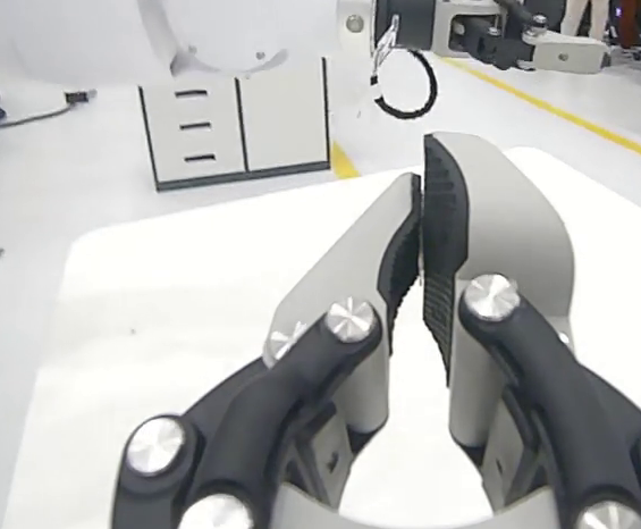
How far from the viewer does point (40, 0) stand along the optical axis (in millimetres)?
322

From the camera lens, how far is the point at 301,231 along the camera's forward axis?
614 millimetres

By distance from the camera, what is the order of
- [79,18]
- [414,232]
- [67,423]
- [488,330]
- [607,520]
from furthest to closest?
[67,423] > [79,18] > [414,232] > [488,330] > [607,520]

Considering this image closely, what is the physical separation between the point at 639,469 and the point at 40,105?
4.342 meters

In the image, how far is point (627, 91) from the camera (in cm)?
360.2

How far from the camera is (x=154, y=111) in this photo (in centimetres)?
235.8

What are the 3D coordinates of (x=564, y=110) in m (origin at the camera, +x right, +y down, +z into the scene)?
(1.633, -1.024, 3.318)

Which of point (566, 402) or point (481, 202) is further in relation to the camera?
point (481, 202)

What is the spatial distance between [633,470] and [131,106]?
4.072 meters

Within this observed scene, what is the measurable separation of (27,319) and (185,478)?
1.935 m

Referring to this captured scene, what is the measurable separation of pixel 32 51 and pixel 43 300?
67.40 inches

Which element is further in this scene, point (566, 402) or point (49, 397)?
point (49, 397)

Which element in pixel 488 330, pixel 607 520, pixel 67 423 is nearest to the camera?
pixel 607 520

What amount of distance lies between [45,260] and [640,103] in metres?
3.608

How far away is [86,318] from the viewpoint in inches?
20.28

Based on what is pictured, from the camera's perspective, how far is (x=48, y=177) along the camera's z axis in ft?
9.025

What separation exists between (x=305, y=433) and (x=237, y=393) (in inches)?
0.52

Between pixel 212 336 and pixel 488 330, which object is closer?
pixel 488 330

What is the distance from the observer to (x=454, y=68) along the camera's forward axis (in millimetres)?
4321

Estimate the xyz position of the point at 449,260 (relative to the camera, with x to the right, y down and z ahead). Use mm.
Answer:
(29, -2, 118)

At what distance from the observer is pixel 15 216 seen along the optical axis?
2.394m

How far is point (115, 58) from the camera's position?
33.8 centimetres

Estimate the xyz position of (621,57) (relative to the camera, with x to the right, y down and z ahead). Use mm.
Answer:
(2741, -1868, 4357)
